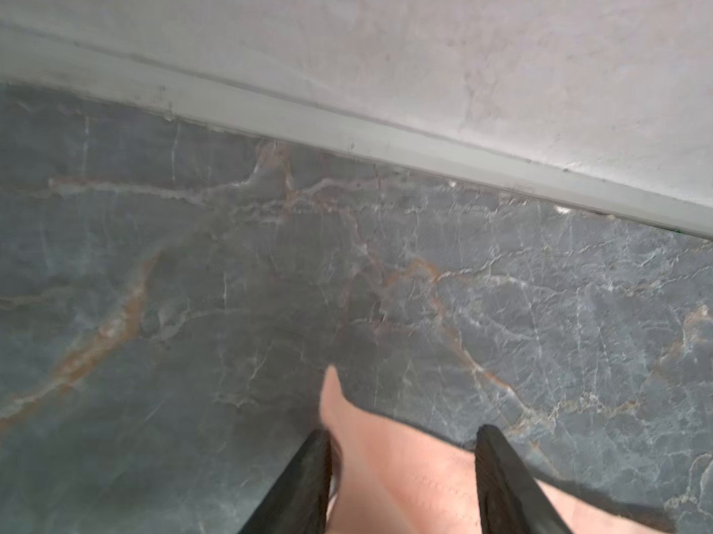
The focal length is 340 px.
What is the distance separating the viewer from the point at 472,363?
138mm

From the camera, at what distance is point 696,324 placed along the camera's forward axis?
16.8cm

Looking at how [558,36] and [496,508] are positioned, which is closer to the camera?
[496,508]

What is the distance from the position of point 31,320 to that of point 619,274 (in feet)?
0.789

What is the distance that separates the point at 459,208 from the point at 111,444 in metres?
0.146

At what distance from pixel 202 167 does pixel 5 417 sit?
0.286 ft

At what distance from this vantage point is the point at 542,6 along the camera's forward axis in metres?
0.107

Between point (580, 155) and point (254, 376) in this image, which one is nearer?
point (254, 376)

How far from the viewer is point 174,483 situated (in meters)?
0.112

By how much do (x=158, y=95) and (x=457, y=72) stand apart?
0.381ft

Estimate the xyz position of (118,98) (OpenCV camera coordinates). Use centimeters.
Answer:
(-8.3, -5.6, 13.3)

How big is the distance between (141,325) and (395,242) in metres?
0.092

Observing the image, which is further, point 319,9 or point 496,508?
point 319,9

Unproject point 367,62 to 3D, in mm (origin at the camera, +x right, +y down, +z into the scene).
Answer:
(5, -78, 138)

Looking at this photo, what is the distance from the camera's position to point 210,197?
132 millimetres

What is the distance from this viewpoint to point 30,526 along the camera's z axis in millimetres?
105

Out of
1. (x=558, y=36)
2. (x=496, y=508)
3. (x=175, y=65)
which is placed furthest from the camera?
(x=175, y=65)

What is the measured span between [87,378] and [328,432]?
74mm

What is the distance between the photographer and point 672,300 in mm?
168

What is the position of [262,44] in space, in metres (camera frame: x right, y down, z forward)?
(-0.035, -0.080, 0.136)

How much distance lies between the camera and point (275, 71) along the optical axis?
142mm

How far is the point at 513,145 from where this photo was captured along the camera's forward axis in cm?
16.8

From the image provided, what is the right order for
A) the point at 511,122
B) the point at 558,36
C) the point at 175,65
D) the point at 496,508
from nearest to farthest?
1. the point at 496,508
2. the point at 558,36
3. the point at 175,65
4. the point at 511,122
